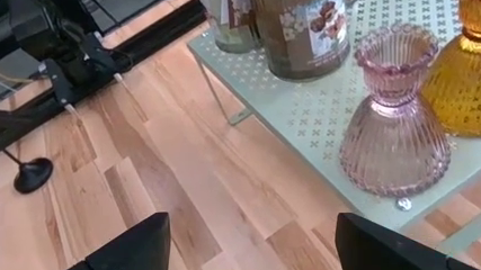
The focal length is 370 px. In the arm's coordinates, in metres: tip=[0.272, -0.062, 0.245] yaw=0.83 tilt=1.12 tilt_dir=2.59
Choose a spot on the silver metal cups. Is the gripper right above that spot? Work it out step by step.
Silver metal cups: pixel (292, 11)
Where the gripper would land: below the image
Offset right in the image ≈ 0.025 m
Offset up in the image ≈ 0.207 m
Image right, in the arm's axes = (cos(yaw), sin(yaw)) = (cos(0.83), sin(0.83)) = (0.675, 0.738)
Image up, in the arm's axes = (-sin(yaw), cos(yaw)) = (-0.738, 0.675)
Move = offset right · image right + offset up · image up = 0.025 · (0.675, 0.738) + 0.207 · (-0.738, 0.675) = (-0.136, 0.158) m
Goal = tip + move = (0.272, -0.062) + (-0.136, 0.158) = (0.136, 0.096) m
Distance to move = √((-0.136)² + 0.158²) = 0.208 m
Lined up (within 0.02 m)? 0.208 ≥ 0.02, so no
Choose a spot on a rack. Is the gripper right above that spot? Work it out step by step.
Rack: pixel (331, 113)
Where the gripper would land: below the image
Offset right in the image ≈ 0.033 m
Offset up in the image ≈ 0.163 m
Image right, in the arm's axes = (cos(yaw), sin(yaw)) = (cos(0.83), sin(0.83)) = (0.675, 0.738)
Image up, in the arm's axes = (-sin(yaw), cos(yaw)) = (-0.738, 0.675)
Move = offset right · image right + offset up · image up = 0.033 · (0.675, 0.738) + 0.163 · (-0.738, 0.675) = (-0.098, 0.134) m
Goal = tip + move = (0.272, -0.062) + (-0.098, 0.134) = (0.174, 0.072) m
Distance to move = √((-0.098)² + 0.134²) = 0.166 m
Lined up (within 0.02 m)? 0.166 ≥ 0.02, so no
